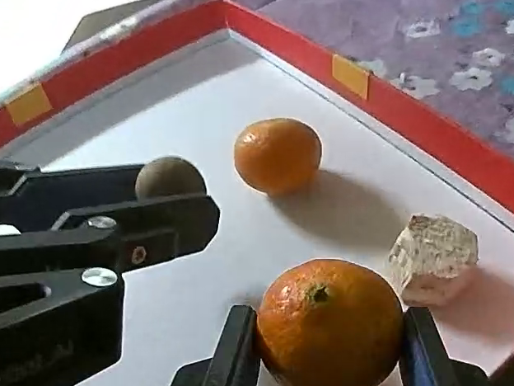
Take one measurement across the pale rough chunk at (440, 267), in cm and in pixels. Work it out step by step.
Actual span ≈ 2.6 cm
Edges: (395, 242), (467, 283)
Span in pixels = √((467 − 395)² + (283 − 242)²) = 83 px
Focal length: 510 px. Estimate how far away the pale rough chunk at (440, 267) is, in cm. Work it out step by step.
Depth = focal length × actual span / span in pixels = 510 × 2.6 / 83 = 16.0 cm
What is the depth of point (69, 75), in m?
0.262
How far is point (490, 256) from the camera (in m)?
0.172
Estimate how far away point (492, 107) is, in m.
0.236
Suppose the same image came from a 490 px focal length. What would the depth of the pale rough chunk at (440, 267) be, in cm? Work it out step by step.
Depth = focal length × actual span / span in pixels = 490 × 2.6 / 83 = 15.3 cm
